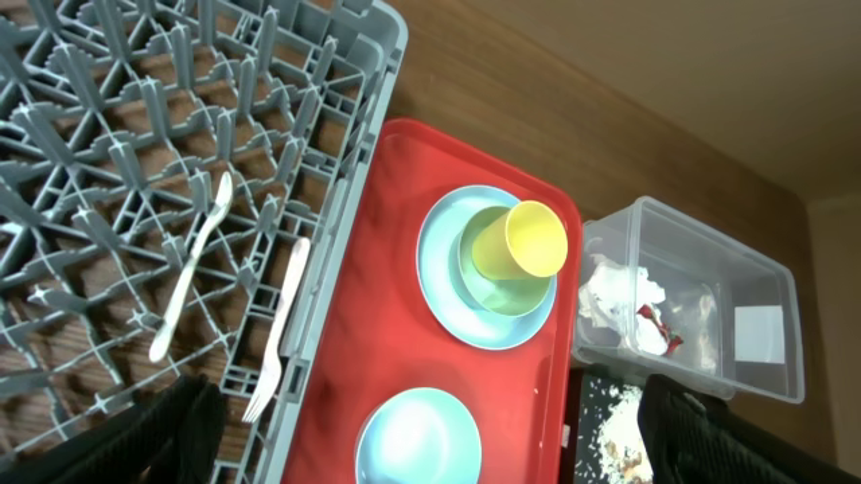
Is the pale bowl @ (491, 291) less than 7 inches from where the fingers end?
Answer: No.
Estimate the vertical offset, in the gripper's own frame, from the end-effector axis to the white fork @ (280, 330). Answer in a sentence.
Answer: The up/down move of the end effector in its own frame that lines it up with the white fork @ (280, 330) is 6.1 inches down.
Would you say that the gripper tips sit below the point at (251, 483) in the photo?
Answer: No.
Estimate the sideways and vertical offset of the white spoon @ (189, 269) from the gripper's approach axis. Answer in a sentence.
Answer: The alignment correction needed for the white spoon @ (189, 269) in the gripper frame is 7.6 inches to the left and 3.9 inches down.
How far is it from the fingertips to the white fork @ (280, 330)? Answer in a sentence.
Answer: The separation between the fingertips and the white fork @ (280, 330) measures 11.8 inches.
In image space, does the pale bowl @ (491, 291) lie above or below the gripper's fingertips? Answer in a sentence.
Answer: In the picture, the pale bowl @ (491, 291) is above the gripper's fingertips.
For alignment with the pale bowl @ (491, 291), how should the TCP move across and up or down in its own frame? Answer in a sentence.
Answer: To center the pale bowl @ (491, 291) on the tool axis, the gripper moves 2.6 inches to the right and 7.5 inches down.
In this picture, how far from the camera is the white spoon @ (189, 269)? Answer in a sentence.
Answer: The range from the camera to the white spoon @ (189, 269) is 13.7 inches.
